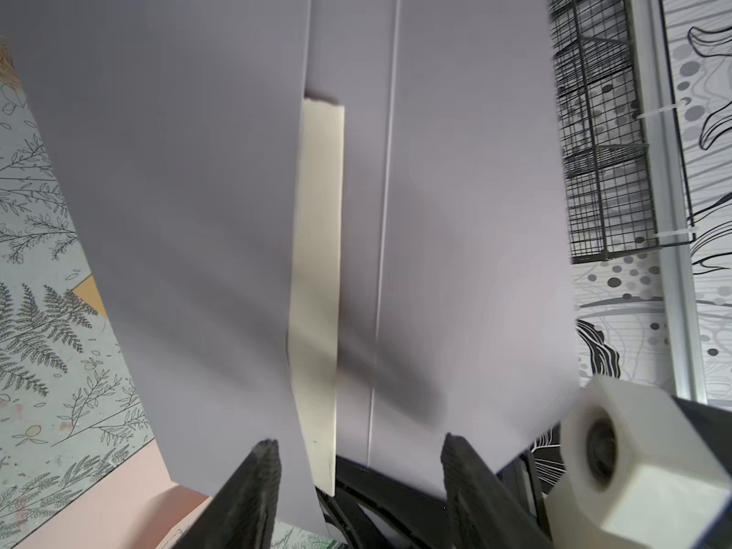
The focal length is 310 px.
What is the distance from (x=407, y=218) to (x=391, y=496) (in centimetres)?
10.3

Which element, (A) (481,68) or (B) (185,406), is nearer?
(A) (481,68)

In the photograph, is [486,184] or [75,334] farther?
[75,334]

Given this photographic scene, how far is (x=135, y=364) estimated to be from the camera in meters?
0.128

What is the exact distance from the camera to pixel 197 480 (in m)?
0.157

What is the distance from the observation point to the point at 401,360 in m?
0.098

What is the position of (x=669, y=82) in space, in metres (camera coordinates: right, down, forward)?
(0.395, -0.235, 0.417)

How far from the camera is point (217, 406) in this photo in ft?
0.414

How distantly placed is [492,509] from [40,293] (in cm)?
36.0

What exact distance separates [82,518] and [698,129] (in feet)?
2.628

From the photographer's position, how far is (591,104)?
0.473 metres

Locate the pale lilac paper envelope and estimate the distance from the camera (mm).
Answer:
(197,213), 89 mm

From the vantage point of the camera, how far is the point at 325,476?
126 millimetres

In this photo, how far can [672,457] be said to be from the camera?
7.7 centimetres

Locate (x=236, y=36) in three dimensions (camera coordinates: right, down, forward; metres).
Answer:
(-0.028, -0.049, 0.067)

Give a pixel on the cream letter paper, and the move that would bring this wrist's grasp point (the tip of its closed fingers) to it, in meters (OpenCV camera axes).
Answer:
(318, 285), offset (-0.011, -0.048, -0.004)

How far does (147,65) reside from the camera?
0.073 meters

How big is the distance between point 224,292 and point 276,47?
67mm

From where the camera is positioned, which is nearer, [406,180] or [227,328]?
[406,180]
